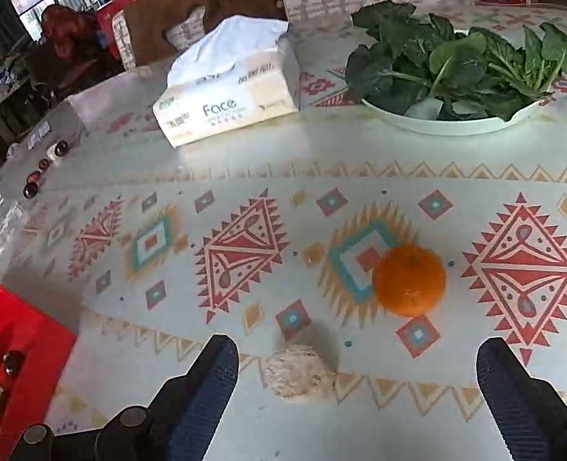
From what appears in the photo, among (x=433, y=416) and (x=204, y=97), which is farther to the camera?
(x=204, y=97)

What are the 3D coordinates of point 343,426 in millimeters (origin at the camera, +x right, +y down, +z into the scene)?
(26, 94, 162)

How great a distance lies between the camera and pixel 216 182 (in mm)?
322

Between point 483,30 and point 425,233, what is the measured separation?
6.78 inches

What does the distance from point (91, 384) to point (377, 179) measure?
25.8 cm

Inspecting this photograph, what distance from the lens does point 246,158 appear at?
13.01 inches

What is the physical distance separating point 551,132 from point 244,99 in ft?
0.871

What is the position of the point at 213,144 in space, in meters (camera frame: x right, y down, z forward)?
(-0.072, -0.085, 0.368)

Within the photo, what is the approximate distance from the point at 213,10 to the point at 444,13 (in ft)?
1.854

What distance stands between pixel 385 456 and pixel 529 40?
29.1cm

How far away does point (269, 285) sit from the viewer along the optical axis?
0.232 meters

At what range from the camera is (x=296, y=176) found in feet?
0.949

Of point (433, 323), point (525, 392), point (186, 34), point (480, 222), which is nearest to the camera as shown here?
point (525, 392)

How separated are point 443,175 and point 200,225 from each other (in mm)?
185

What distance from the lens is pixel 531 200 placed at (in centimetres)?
19.8

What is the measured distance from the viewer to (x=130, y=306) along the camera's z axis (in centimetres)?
26.7

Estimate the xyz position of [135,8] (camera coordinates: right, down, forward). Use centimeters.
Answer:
(-42.4, -58.1, 82.4)

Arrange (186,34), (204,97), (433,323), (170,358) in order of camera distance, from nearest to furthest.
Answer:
(433,323)
(170,358)
(204,97)
(186,34)

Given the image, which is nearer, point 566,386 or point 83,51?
point 566,386

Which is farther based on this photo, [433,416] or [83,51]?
[83,51]

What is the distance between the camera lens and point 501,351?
89mm

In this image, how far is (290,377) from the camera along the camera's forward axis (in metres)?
0.169

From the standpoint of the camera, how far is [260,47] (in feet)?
1.103
